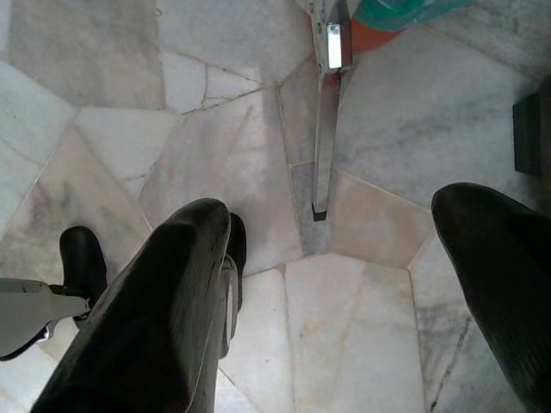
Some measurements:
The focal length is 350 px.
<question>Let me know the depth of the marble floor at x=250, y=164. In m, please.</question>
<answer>0.624 metres</answer>
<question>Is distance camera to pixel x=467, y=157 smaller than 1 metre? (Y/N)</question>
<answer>Y</answer>
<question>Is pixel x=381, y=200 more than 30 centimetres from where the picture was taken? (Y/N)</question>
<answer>Y</answer>
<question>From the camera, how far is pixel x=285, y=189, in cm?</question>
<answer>62.8 centimetres</answer>
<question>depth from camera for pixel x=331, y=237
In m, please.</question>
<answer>0.637 metres</answer>
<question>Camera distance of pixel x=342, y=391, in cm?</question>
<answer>66.1 centimetres</answer>
